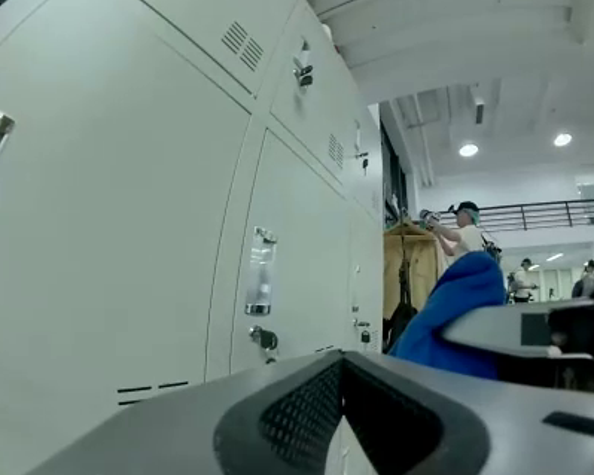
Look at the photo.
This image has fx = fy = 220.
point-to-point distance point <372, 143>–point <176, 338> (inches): 32.3
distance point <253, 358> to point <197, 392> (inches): 8.4
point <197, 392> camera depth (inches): 2.7
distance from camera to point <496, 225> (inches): 162.5
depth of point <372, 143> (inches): 30.1
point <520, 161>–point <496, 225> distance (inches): 69.3
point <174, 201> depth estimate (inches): 8.1
